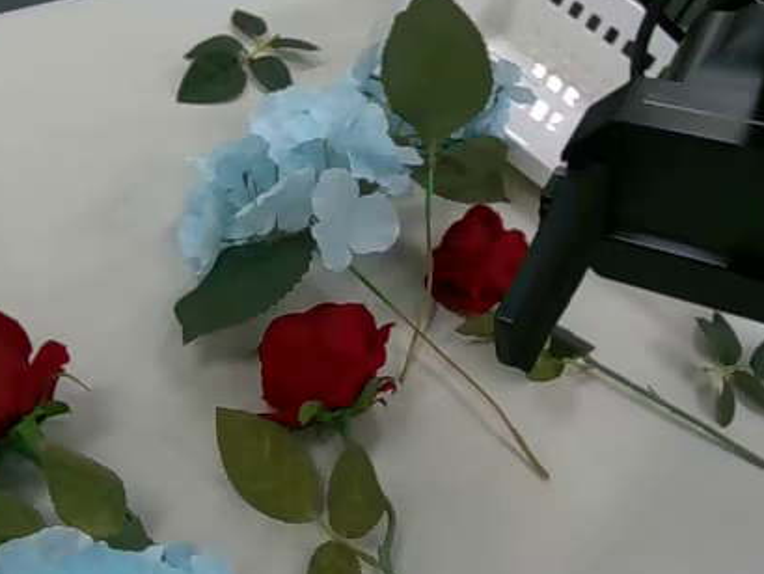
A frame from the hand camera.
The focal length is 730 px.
For my lab report, what is the width of the red rose near (332, 356) in cm?

about 7.1 centimetres

Is the red rose near (332, 356) nearer to the camera than the blue flower stem near (429, 302), or the other way round?

the red rose

Range to the red flower near (476, 261) in cm?

about 51.4 centimetres

What is the true 3D distance from the red flower near (476, 261) to the blue flower stem near (429, 302) in cm?

about 4.9 centimetres

